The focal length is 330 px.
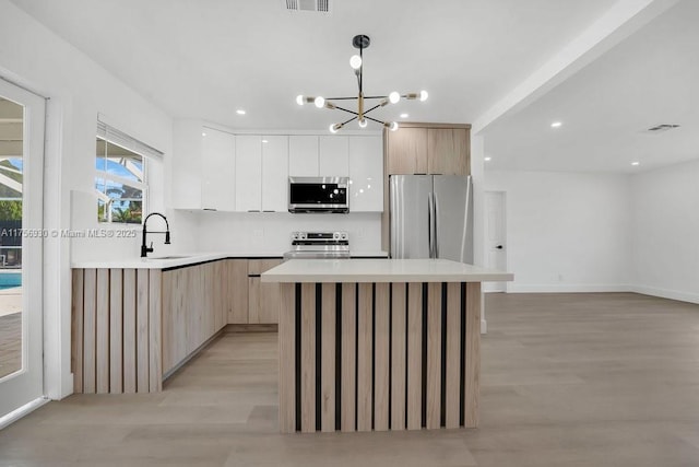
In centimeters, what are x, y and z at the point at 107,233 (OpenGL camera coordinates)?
(-199, 0, -268)

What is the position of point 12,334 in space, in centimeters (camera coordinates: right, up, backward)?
(-210, -62, -203)

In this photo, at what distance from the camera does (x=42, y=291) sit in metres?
2.18

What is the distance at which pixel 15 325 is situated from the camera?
204 cm

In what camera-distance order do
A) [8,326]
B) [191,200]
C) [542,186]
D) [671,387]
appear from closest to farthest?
[8,326] → [671,387] → [191,200] → [542,186]

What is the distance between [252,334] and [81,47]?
9.79 feet

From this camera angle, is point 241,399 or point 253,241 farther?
point 253,241

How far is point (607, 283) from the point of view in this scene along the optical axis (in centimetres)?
668

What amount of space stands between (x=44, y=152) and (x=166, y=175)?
1.40 meters

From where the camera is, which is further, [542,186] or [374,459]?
[542,186]

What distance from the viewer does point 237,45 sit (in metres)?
2.24

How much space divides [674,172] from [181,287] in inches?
323

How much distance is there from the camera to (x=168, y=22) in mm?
2016

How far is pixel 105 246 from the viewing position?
266 cm

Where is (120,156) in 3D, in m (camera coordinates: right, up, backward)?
(-2.12, 0.71, -3.02)

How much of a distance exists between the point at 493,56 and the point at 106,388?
12.0 feet

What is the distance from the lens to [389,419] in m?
1.88

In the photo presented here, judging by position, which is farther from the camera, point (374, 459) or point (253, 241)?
point (253, 241)

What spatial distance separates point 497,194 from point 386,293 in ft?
18.7

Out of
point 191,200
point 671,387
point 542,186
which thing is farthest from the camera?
point 542,186

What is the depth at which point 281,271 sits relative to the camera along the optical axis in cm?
167

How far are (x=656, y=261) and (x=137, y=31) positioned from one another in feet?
28.3

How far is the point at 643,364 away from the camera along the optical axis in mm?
2863
